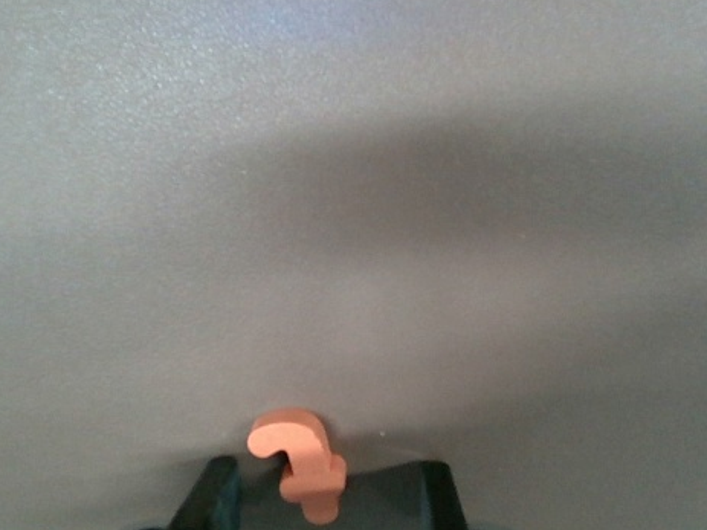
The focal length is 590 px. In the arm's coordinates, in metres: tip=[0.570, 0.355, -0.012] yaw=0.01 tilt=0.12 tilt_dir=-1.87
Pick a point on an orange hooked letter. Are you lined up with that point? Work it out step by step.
Orange hooked letter: at (303, 462)
Where the gripper would land: (331, 493)
Error right in the picture: about -0.005 m
Error up in the picture: about 0.018 m
Picture right, in the arm's axes = (cos(yaw), sin(yaw)) = (cos(0.01), sin(0.01)) = (1.000, 0.010)
Picture up, in the arm's axes = (-sin(yaw), cos(yaw)) = (-0.010, 1.000)
Move = error right * picture right + error up * picture up = -0.005 * (1.000, 0.010) + 0.018 * (-0.010, 1.000) = (-0.005, 0.018) m
Goal = tip + move = (0.570, 0.355) + (-0.005, 0.018) = (0.565, 0.373) m
Length of the move = sqrt((-0.005)^2 + 0.018^2) = 0.019 m
Lined up (within 0.02 m)? 0.019 < 0.02, so yes
